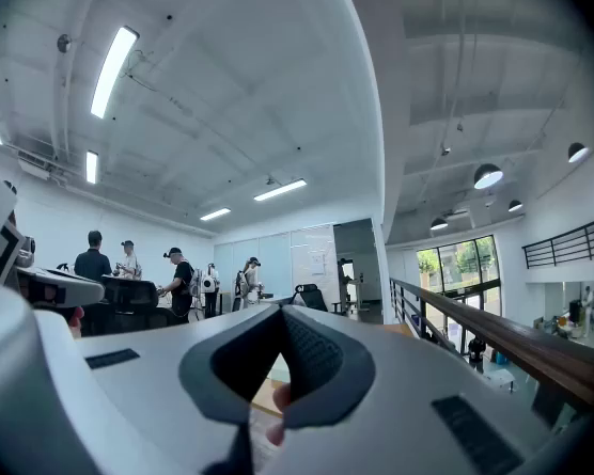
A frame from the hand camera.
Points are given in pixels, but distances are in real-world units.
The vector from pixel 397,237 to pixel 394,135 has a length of 5.30 metres.
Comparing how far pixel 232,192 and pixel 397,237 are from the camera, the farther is pixel 397,237.
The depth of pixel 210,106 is 1.86 metres.
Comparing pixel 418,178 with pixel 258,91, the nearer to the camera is pixel 258,91.
